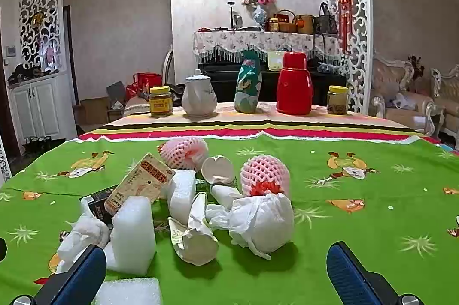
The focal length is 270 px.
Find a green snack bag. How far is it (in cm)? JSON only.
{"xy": [247, 90], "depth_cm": 92.9}
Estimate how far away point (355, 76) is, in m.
2.277
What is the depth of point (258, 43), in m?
2.402
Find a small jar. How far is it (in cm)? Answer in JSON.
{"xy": [159, 96], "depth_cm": 93.6}
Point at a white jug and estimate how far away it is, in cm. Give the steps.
Location: (199, 100)
Edges: (185, 91), (216, 97)
Size in pixels = sqrt((216 - 185)^2 + (97 - 91)^2) = 32 px
Physical size ≈ 11.2 cm
Distance from the camera = focal length * physical size / size in pixels = 270 * 11.2 / 32 = 94.5 cm
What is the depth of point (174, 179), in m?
0.384
